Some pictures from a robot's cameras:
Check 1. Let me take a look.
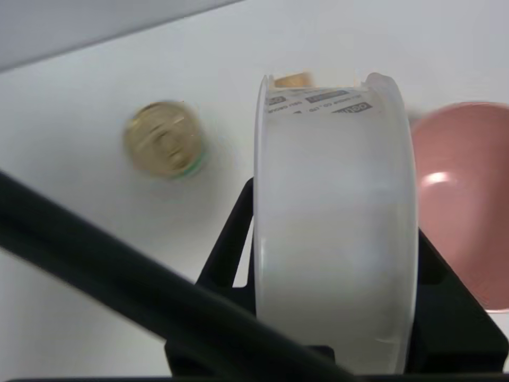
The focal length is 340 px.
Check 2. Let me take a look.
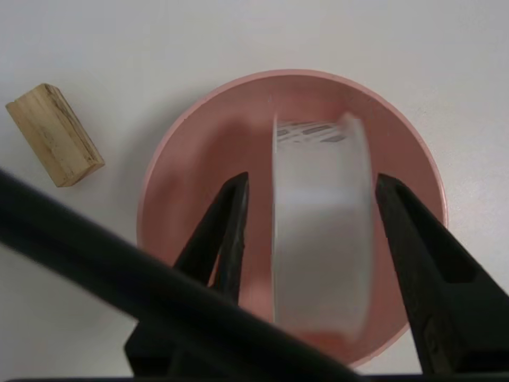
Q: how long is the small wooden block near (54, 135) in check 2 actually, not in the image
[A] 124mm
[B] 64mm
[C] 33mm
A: [B] 64mm
